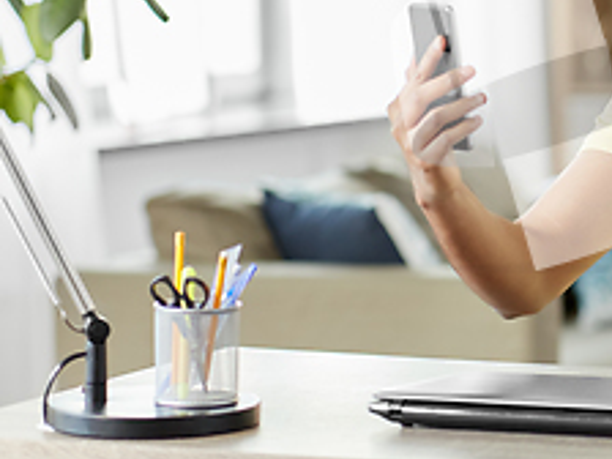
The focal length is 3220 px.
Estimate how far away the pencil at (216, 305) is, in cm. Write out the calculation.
Opposite edges: (224, 252), (203, 387)
Actual size parallel to the image plane ≈ 11.5 cm
Apparent size = √((224 − 203)² + (387 − 252)²) = 137 px
Depth = focal length × actual size / apparent size = 3220 × 11.5 / 137 = 270.3 cm
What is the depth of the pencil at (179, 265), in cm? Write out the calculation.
Opposite edges: (180, 230), (178, 291)
Actual size parallel to the image plane ≈ 5.2 cm
Apparent size = √((180 − 178)² + (291 − 230)²) = 61 px
Depth = focal length × actual size / apparent size = 3220 × 5.2 / 61 = 274.5 cm
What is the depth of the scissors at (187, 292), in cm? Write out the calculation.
Opposite edges: (149, 292), (210, 291)
Actual size parallel to the image plane ≈ 5.1 cm
Apparent size = √((210 − 149)² + (292 − 291)²) = 61 px
Depth = focal length × actual size / apparent size = 3220 × 5.1 / 61 = 269.2 cm
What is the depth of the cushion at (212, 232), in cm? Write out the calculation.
Opposite edges: (149, 229), (269, 229)
Actual size parallel to the image plane ≈ 19.2 cm
Apparent size = 269 − 149 = 120 px
Depth = focal length × actual size / apparent size = 3220 × 19.2 / 120 = 515.2 cm
